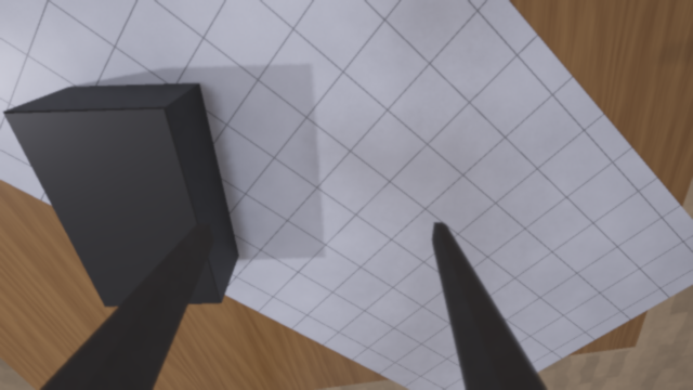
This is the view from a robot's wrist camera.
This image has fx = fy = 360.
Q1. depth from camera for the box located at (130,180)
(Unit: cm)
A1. 17.7 cm.

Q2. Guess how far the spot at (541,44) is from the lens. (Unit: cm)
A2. 19.3 cm.

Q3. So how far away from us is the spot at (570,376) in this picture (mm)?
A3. 1619 mm.

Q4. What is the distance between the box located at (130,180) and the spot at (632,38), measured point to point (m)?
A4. 0.273 m.

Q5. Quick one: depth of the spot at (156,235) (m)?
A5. 0.194 m.

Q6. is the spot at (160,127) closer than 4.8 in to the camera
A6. No.

